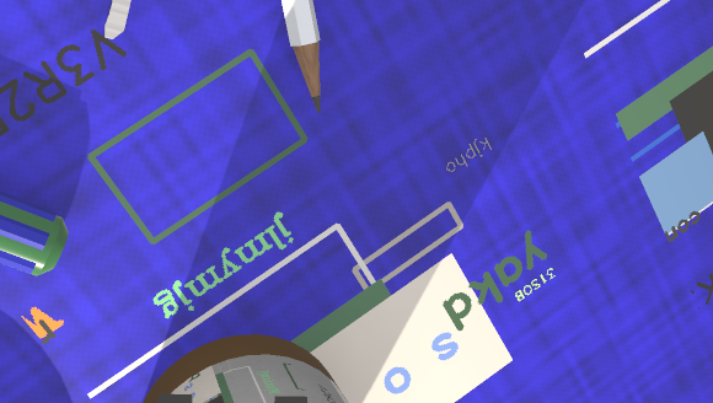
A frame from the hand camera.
**Question:** I'd like to know the distance between the surface at (712, 338) and the surface at (209, 37). Answer in centimetres. Return JSON.
**Answer:** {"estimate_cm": 21.6}

**Question:** I'd like to know the distance between the surface at (596, 82) and the surface at (229, 25). Answer in centimetres. Return JSON.
**Answer:** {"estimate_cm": 12.1}

**Question:** I'd like to know the distance between the surface at (132, 68) and the surface at (290, 295). Answer in centimetres. Return JSON.
**Answer:** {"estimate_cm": 8.4}

**Question:** Guess how far the surface at (229, 25) is from the lens. Answer in centimetres. Return JSON.
**Answer:** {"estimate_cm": 22.7}

